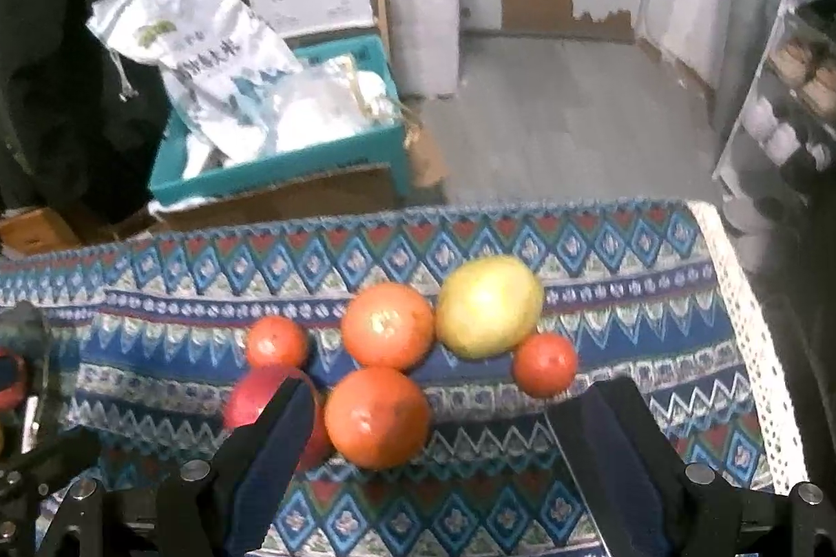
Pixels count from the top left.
If this photo were mirrored horizontally, which would appear on the left, the dark red apple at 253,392 or the small orange at 387,326? Return JSON.
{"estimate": "the small orange"}

If the yellow fruit at 490,301 rolls and bumps the dark red apple, does the dark red apple get pushed right or left as the camera sees it? Return JSON.
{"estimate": "left"}

